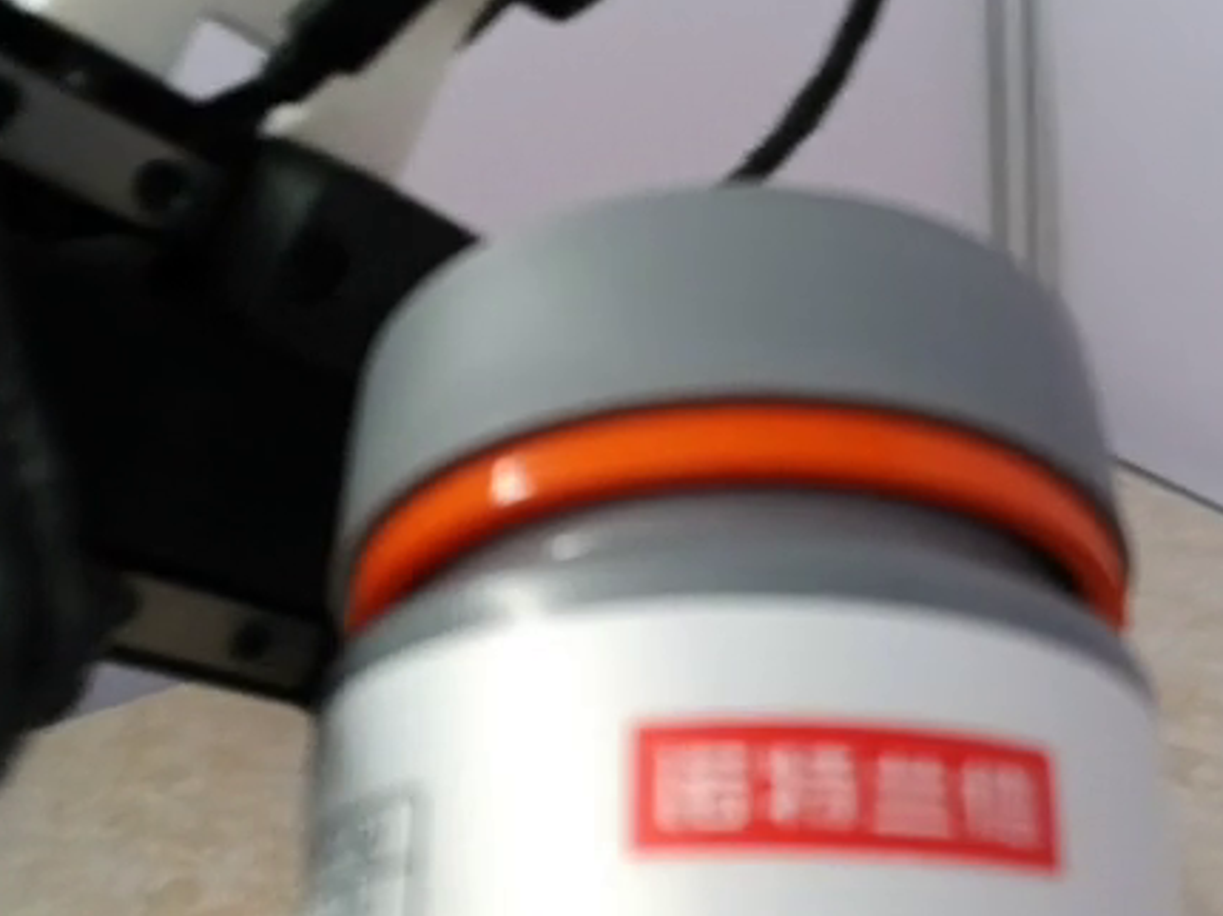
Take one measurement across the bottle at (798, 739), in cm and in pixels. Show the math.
True span ≈ 4.4 cm
Edges: (317, 739), (1156, 739)
Span in the image = 1156 - 317 = 839 px
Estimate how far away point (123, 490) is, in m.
0.144
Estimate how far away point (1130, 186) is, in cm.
82.9
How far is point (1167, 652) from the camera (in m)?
0.651
